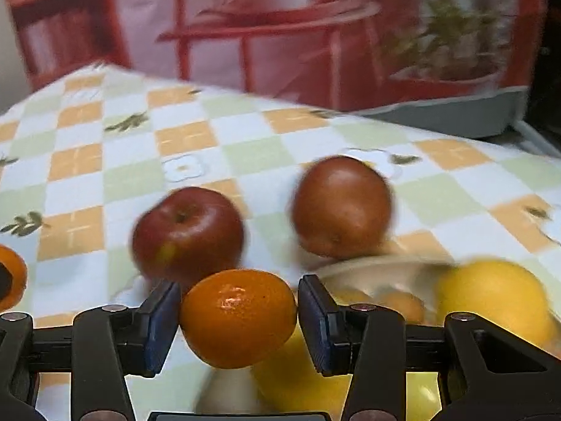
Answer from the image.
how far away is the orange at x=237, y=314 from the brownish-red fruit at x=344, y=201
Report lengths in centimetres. I'd say 14.6 centimetres.
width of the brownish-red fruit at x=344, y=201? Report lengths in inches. I'd say 2.4 inches.
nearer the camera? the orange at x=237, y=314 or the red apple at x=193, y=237 the orange
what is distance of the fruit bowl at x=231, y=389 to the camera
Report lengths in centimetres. The fruit bowl at x=231, y=389 sits about 20.3 centimetres away.
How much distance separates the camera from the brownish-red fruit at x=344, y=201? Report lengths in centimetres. 25.9 centimetres, roughly.
